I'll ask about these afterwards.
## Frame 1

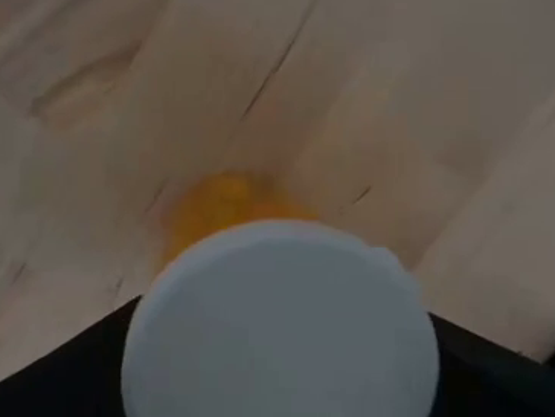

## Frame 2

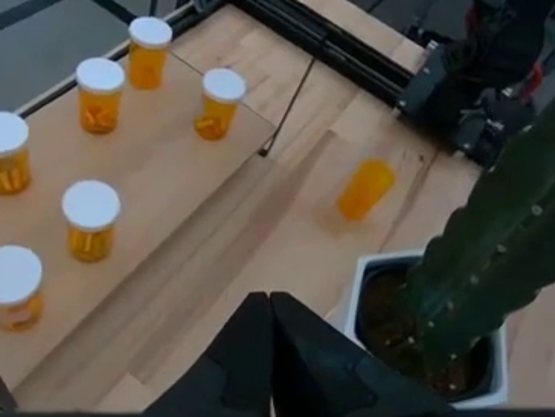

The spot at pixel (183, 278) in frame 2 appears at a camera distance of 49.2 cm.
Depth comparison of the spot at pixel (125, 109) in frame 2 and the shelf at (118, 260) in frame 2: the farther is the spot at pixel (125, 109) in frame 2.
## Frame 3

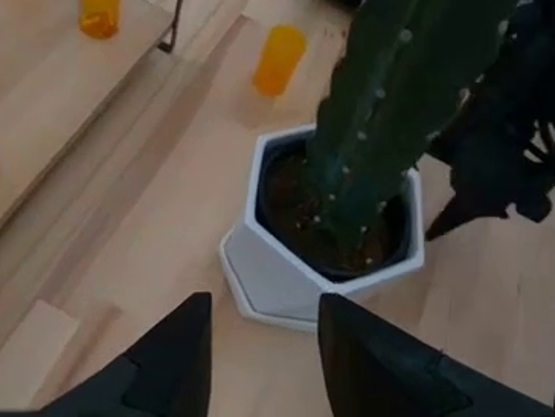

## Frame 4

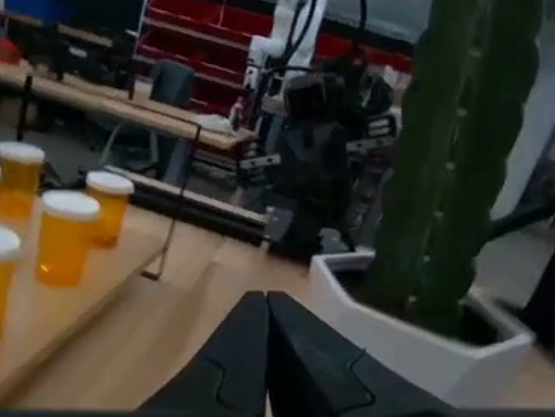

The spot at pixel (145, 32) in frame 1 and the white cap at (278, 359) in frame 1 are 8.5 cm apart.
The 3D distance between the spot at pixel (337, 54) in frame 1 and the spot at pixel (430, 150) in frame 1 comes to 3.6 cm.
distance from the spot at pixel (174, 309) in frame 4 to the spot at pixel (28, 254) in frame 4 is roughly 15.4 cm
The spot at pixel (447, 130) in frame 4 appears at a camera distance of 29.8 cm.
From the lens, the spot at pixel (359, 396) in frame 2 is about 6.3 cm away.
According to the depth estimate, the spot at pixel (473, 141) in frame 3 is 43.5 cm from the camera.
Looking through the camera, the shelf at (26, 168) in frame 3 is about 39.6 cm away.
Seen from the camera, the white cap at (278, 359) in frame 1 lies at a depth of 6.9 cm.
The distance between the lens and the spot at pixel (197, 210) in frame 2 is 50.1 cm.
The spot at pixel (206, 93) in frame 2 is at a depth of 50.0 cm.
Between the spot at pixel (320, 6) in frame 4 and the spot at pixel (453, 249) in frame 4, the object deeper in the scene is the spot at pixel (320, 6) in frame 4.
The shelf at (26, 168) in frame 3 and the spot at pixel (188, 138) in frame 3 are 16.9 cm apart.
